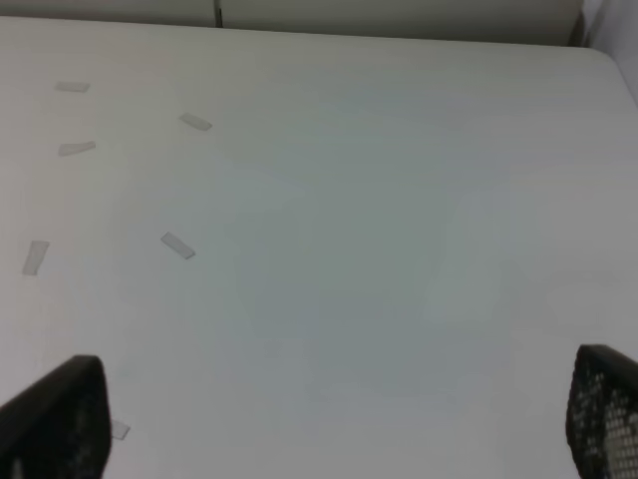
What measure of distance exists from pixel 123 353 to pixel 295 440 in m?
0.131

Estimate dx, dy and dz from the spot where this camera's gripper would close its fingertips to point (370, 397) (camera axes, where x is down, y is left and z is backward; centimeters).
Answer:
(6.7, -3.0, -26.4)

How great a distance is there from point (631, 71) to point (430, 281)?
13.63 inches

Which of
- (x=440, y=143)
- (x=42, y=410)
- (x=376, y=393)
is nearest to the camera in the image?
(x=42, y=410)

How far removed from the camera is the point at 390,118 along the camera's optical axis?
56.9 centimetres

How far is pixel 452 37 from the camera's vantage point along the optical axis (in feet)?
2.316

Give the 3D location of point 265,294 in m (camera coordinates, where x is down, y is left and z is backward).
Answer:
(0.037, 0.037, -0.435)

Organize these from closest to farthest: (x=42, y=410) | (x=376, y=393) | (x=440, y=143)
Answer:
(x=42, y=410), (x=376, y=393), (x=440, y=143)

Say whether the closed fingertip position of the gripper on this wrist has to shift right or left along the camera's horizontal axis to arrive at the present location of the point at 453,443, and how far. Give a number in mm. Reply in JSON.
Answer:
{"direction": "right", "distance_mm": 78}

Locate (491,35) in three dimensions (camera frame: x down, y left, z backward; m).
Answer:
(-0.241, -0.204, -0.703)

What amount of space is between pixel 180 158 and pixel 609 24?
479mm

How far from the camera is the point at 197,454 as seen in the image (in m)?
0.359

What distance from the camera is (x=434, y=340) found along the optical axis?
1.350 ft

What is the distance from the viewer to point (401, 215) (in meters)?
0.488

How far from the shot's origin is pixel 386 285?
441mm

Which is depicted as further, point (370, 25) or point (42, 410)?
point (370, 25)

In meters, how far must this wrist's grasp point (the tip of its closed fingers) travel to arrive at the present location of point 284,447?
0.260

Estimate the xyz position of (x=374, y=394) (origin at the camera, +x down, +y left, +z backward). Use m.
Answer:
(0.096, -0.037, -0.385)

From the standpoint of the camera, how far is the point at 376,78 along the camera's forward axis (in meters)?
0.610

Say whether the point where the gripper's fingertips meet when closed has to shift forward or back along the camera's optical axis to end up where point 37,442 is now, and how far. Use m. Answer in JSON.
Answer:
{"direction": "back", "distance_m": 0.025}

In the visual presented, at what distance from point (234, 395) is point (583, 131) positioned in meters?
0.398

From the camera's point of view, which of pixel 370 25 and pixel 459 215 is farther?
pixel 370 25

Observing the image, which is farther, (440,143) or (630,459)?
(440,143)

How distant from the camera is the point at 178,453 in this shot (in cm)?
36.0

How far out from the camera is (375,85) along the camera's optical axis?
0.603m

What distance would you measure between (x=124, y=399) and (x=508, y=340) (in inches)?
10.10

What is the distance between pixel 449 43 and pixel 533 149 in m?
0.180
